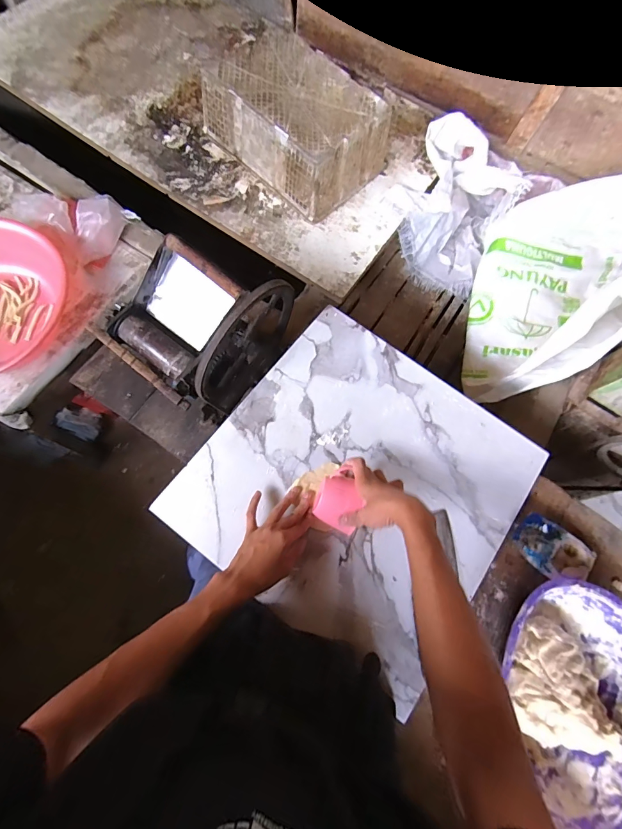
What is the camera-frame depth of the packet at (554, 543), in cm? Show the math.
Opposite edges: (516, 525), (588, 577)
Real size across the line of sight ≈ 14.4 cm
Size in pixels = √((588 − 516)² + (577 − 525)²) = 89 px
Focal length ≈ 380 px
Depth = focal length × real size ÷ size in pixels = 380 × 14.4 ÷ 89 = 61.5 cm
